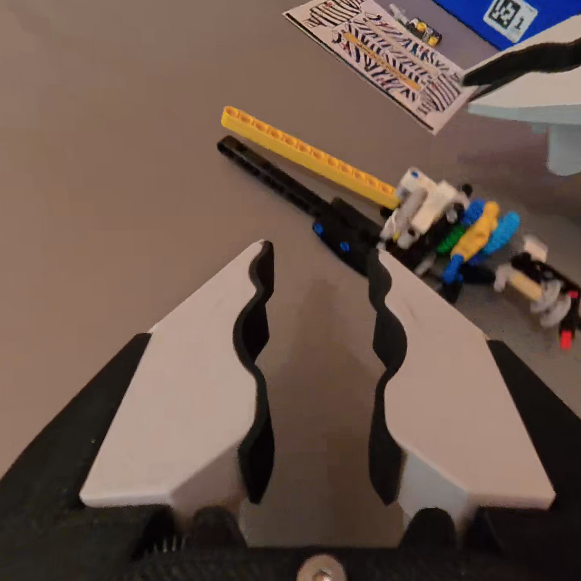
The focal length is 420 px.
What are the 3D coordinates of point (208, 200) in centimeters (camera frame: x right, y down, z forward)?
(-3.9, -4.6, 22.0)

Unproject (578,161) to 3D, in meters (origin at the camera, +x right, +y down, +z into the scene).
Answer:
(0.155, -0.068, 0.211)

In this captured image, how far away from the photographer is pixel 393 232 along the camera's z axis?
0.679 ft

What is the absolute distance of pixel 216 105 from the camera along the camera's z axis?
25.4 cm

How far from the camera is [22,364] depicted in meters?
0.162

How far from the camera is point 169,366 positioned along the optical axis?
0.291ft

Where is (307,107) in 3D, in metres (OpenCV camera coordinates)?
(0.014, -0.119, 0.277)

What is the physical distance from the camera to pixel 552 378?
8.79 inches

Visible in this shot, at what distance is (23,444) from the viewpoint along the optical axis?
15.1 cm

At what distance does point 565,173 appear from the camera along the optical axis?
0.717 feet

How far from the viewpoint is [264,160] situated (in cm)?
22.1

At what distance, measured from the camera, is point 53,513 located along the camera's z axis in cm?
6.4
